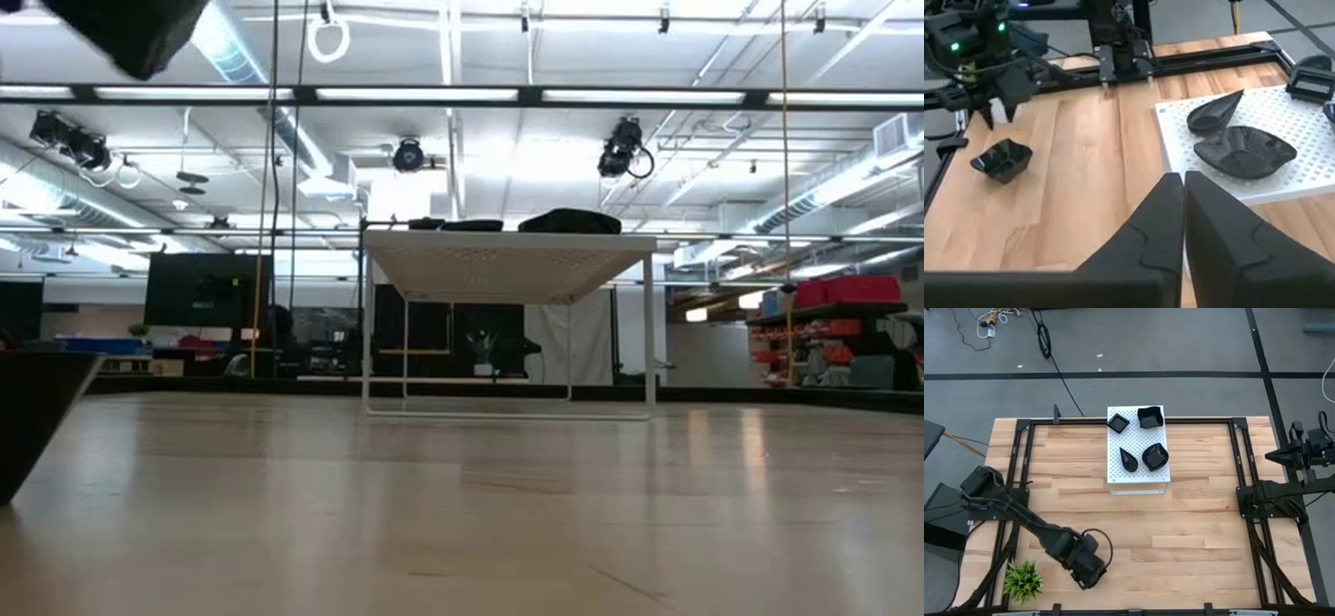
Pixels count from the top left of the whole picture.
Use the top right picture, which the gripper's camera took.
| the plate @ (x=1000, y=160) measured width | 7.9 centimetres |
